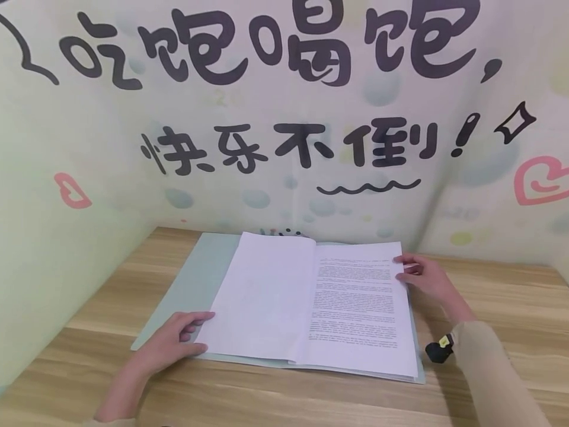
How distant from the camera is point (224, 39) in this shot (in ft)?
1.39

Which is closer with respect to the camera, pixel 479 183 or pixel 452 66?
pixel 452 66

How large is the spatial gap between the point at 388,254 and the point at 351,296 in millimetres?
143

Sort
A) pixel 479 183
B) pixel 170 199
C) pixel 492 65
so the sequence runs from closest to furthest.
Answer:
pixel 492 65
pixel 479 183
pixel 170 199

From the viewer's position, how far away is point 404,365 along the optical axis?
44.4 centimetres

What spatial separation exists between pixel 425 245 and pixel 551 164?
29.9 centimetres

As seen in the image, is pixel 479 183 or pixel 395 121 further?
pixel 479 183

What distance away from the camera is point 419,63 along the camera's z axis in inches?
14.82

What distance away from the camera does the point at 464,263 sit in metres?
0.64

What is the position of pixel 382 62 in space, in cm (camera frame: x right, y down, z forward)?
(13.9, -23.8, 39.1)

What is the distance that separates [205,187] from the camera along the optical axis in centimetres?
64.3

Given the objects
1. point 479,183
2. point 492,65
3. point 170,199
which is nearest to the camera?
point 492,65

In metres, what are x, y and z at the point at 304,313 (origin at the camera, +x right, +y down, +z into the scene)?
(0.039, 0.210, 0.536)

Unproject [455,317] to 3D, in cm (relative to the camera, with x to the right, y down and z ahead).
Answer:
(29.1, 19.7, 45.4)

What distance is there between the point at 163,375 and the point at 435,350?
17.31 inches

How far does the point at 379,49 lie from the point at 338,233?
0.42 meters

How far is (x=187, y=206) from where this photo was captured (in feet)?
2.28

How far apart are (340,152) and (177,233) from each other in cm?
50.8

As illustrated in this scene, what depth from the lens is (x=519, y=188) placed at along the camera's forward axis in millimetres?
505

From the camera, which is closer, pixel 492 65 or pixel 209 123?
pixel 492 65

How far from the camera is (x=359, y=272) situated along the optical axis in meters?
0.60

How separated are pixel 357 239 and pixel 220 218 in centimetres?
34.1

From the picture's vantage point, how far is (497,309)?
1.704 feet
